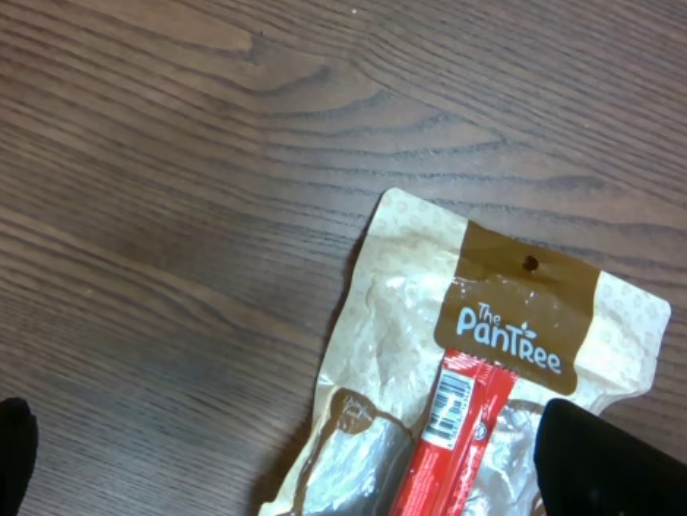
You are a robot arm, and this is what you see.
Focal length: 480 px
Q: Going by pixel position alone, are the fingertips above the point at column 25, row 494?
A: yes
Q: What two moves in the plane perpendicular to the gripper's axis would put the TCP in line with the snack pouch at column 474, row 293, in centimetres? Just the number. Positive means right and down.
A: [+9.1, +3.9]
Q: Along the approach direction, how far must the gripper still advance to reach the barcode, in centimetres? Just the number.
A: 9.3
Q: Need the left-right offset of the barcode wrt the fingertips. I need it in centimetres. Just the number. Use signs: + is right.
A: +7.9
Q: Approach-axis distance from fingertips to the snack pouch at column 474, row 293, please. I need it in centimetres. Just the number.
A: 11.9
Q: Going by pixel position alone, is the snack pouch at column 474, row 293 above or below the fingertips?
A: above
